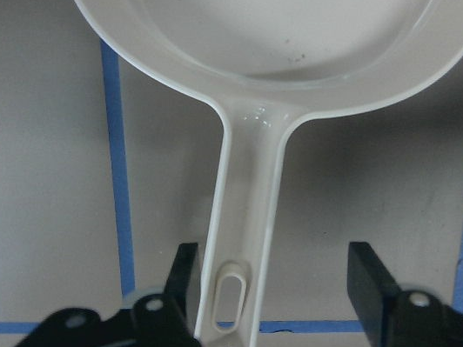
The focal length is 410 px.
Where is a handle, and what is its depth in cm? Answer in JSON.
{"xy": [258, 130], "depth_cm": 19.8}
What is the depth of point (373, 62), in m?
0.25
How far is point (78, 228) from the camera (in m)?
0.28
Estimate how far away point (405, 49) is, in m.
0.24
